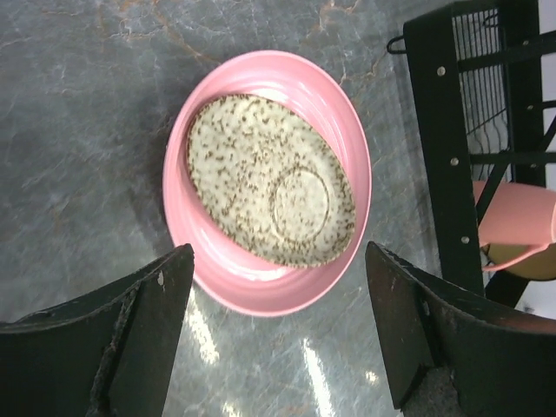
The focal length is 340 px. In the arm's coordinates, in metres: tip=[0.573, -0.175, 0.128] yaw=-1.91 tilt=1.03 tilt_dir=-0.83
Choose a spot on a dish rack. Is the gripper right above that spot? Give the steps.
Dish rack: at (489, 58)
Spot straight below the gripper: (190, 235)
Error right in the image ≈ 0.254 m
Error up in the image ≈ 0.153 m
Image right, in the arm's axes = (cos(yaw), sin(yaw)) = (cos(-1.91), sin(-1.91)) = (-0.333, -0.943)
Image up, in the arm's axes = (-sin(yaw), cos(yaw)) = (0.943, -0.333)
Move = error right · image right + error up · image up = 0.254 · (-0.333, -0.943) + 0.153 · (0.943, -0.333) = (0.060, -0.290) m
Target = tip + move = (0.573, -0.175) + (0.060, -0.290) = (0.633, -0.465) m
Length of the move = √(0.060² + (-0.290)²) = 0.296 m
Lined up (within 0.02 m)? 0.296 ≥ 0.02, so no
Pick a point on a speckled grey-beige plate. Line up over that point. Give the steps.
Speckled grey-beige plate: at (271, 182)
Spot straight below the gripper: (190, 235)
Error right in the image ≈ 0.071 m
Error up in the image ≈ 0.037 m
Image right, in the arm's axes = (cos(yaw), sin(yaw)) = (cos(-1.91), sin(-1.91)) = (-0.333, -0.943)
Image up, in the arm's axes = (-sin(yaw), cos(yaw)) = (0.943, -0.333)
Move = error right · image right + error up · image up = 0.071 · (-0.333, -0.943) + 0.037 · (0.943, -0.333) = (0.011, -0.079) m
Target = tip + move = (0.573, -0.175) + (0.011, -0.079) = (0.584, -0.254) m
Length of the move = √(0.011² + (-0.079)²) = 0.080 m
Lined up already (within 0.02 m)? 0.080 ≥ 0.02, so no
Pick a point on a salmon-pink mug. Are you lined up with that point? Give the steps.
Salmon-pink mug: at (519, 216)
Spot straight below the gripper: (190, 235)
Error right in the image ≈ 0.369 m
Error up in the image ≈ 0.003 m
Image right, in the arm's axes = (cos(yaw), sin(yaw)) = (cos(-1.91), sin(-1.91)) = (-0.333, -0.943)
Image up, in the arm's axes = (-sin(yaw), cos(yaw)) = (0.943, -0.333)
Move = error right · image right + error up · image up = 0.369 · (-0.333, -0.943) + 0.003 · (0.943, -0.333) = (-0.120, -0.349) m
Target = tip + move = (0.573, -0.175) + (-0.120, -0.349) = (0.453, -0.524) m
Length of the move = √((-0.120)² + (-0.349)²) = 0.369 m
Lined up (within 0.02 m)? 0.369 ≥ 0.02, so no
